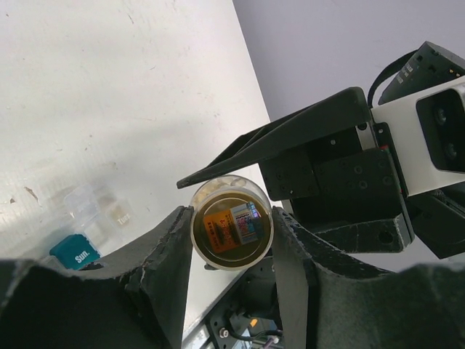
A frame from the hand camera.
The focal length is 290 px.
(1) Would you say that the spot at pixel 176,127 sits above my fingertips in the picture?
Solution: Yes.
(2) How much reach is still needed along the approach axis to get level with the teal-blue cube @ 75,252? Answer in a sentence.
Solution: The forward offset of the teal-blue cube @ 75,252 from the gripper's fingertips along the gripper's axis is 3.1 centimeters.
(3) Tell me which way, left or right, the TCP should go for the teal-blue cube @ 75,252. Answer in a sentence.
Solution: To line up with the teal-blue cube @ 75,252, the gripper must shift left.
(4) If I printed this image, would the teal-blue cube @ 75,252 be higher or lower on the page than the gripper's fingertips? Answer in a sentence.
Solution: In the image, the teal-blue cube @ 75,252 appears lower than the gripper's fingertips.
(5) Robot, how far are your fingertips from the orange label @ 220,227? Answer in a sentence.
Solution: The straight-line distance between the gripper tips and the orange label @ 220,227 is 1.6 centimeters.
